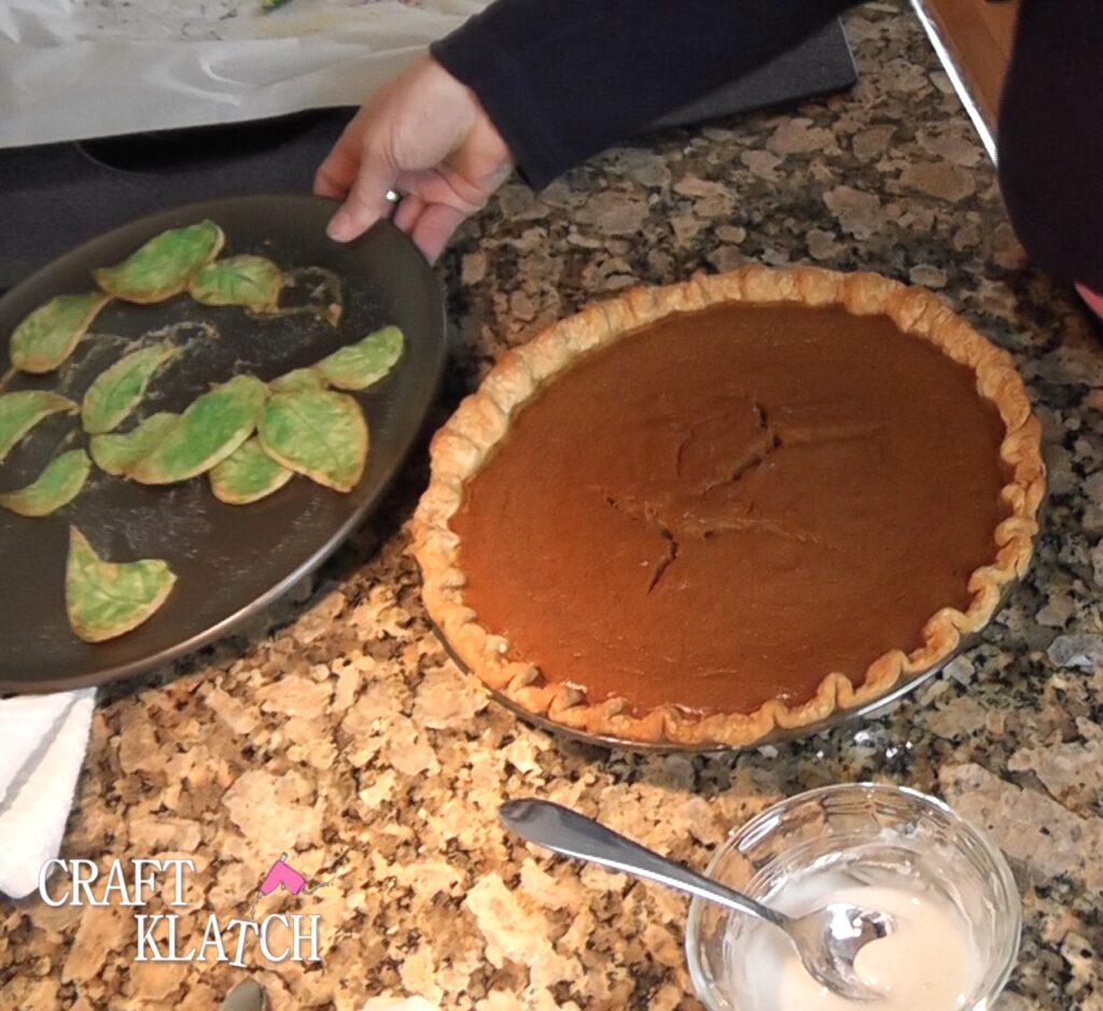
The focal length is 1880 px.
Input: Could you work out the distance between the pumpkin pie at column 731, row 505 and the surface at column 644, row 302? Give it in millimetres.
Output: 117
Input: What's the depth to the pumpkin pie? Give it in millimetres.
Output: 740
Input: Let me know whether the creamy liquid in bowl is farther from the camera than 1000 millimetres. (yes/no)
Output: no
